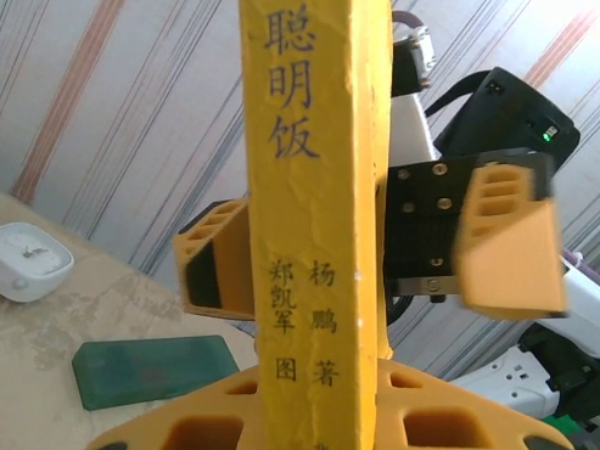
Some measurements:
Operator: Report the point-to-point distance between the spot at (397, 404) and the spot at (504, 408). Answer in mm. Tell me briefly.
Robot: My estimate is 16 mm.
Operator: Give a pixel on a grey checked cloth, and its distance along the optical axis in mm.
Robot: I'd need a view that shows the grey checked cloth, and this one doesn't.
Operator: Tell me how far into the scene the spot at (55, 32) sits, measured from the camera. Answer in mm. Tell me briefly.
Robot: 658 mm from the camera.
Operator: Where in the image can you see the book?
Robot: (308, 224)
